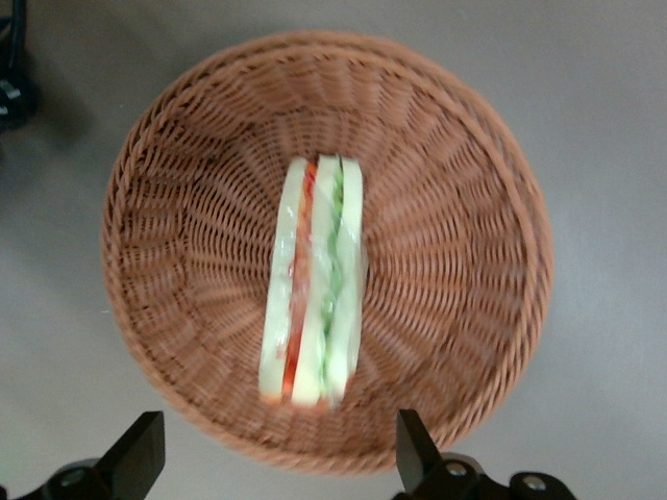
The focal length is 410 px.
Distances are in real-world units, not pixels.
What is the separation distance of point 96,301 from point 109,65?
19.2 centimetres

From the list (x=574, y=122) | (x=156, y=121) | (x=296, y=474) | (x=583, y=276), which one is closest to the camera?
(x=156, y=121)

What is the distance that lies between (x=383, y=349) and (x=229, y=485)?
0.203m

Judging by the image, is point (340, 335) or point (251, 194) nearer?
point (340, 335)

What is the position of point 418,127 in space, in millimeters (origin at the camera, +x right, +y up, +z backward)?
(53, 83, -261)

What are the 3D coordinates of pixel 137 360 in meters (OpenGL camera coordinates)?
(-0.140, -0.074, -0.283)

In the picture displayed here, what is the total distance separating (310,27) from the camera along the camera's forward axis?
27.8 centimetres

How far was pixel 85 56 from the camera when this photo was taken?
301 mm

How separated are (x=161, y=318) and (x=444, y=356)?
0.687 ft

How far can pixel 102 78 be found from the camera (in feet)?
0.996

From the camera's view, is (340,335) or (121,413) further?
(121,413)

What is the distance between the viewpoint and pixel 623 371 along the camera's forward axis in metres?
0.301

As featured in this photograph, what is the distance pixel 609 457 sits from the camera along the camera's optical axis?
1.038 feet

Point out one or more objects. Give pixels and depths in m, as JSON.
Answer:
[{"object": "basket", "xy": [458, 260], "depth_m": 0.289}, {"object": "sandwich", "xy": [316, 282], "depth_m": 0.261}]

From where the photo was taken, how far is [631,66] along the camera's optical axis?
25.9cm

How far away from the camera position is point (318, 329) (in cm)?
26.2

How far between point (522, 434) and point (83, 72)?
442 mm

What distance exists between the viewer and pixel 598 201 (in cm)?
27.8
